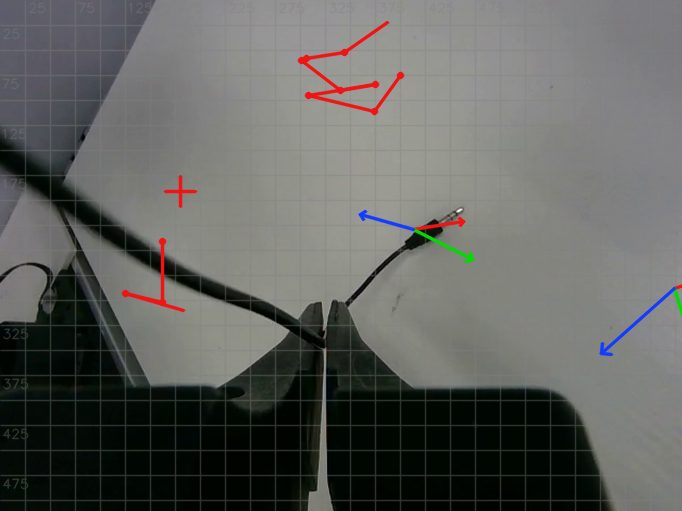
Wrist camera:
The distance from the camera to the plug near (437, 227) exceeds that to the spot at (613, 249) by 0.043 m.
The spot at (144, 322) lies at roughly 0.346 m from the camera.
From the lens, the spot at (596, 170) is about 0.180 m away.
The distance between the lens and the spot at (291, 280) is 0.265 m.
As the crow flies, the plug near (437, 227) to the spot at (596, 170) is 0.074 m.
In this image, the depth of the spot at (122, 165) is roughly 0.419 m.
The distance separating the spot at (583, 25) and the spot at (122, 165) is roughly 0.402 m.
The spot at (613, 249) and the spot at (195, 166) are 0.301 m apart.
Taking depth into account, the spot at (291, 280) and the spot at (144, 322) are 0.159 m apart.
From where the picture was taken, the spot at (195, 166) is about 0.347 m away.
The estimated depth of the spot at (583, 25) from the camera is 0.195 m.
